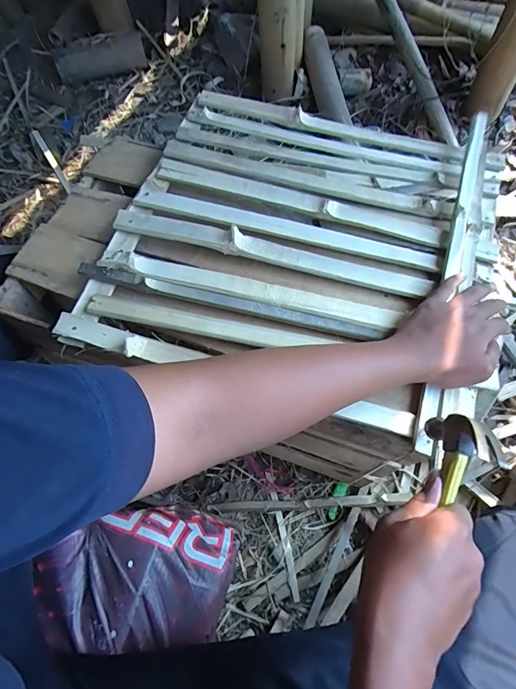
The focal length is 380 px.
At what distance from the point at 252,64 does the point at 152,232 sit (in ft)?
2.67

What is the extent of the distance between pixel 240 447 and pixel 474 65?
4.042 feet

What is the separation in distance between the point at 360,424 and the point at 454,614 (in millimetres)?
187

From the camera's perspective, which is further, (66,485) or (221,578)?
(221,578)

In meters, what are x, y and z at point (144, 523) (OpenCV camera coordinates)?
(-0.147, 0.232, 0.490)

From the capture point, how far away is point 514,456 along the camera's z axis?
0.71m

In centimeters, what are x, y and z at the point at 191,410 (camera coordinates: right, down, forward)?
(-4.6, 4.6, 26.2)

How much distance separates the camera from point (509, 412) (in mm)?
771

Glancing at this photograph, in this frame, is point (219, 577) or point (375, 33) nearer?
point (219, 577)

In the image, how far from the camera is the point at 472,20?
0.95 m

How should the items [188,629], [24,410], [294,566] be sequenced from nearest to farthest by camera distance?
[24,410]
[188,629]
[294,566]

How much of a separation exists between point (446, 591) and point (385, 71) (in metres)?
1.29

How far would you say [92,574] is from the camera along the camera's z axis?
1.489ft

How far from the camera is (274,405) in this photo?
296 millimetres

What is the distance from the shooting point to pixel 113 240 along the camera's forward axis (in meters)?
0.50

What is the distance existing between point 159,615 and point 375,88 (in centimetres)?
128.7

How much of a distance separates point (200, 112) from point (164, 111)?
57.2 centimetres

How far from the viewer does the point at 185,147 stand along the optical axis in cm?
57.2

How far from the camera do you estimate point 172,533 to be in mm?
495

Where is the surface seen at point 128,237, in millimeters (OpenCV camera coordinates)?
(-173, -143, 504)

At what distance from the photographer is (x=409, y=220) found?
0.53 meters

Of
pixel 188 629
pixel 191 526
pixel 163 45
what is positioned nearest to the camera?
pixel 188 629
